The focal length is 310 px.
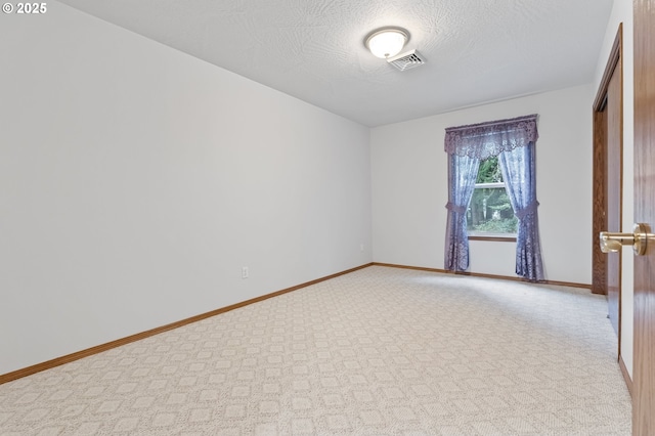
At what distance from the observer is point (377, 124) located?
5.42 metres

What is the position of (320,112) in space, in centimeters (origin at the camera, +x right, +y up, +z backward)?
(-10, 155, -455)

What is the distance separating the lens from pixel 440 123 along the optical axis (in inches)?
191

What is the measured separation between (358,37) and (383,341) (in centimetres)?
251

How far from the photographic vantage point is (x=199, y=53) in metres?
2.93

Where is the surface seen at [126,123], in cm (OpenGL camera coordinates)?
(-164, 77, -254)

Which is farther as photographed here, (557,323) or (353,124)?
(353,124)

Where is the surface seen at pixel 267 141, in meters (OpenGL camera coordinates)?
(-0.72, 0.91, -3.73)

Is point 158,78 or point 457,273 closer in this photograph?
point 158,78

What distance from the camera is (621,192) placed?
6.73 ft

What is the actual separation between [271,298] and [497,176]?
11.8 ft

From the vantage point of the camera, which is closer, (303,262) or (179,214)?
(179,214)

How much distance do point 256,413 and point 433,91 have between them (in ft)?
12.7

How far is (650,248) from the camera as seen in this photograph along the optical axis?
0.56 m

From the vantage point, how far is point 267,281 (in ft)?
12.2

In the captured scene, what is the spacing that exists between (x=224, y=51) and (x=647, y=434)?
339 centimetres

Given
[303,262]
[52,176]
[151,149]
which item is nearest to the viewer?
[52,176]

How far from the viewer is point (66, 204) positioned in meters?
2.23

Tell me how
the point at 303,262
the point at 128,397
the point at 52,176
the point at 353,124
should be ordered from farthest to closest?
1. the point at 353,124
2. the point at 303,262
3. the point at 52,176
4. the point at 128,397

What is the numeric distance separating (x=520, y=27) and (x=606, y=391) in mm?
2654

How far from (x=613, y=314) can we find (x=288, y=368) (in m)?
2.73

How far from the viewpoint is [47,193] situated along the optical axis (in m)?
2.15

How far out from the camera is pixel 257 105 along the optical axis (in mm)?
3604
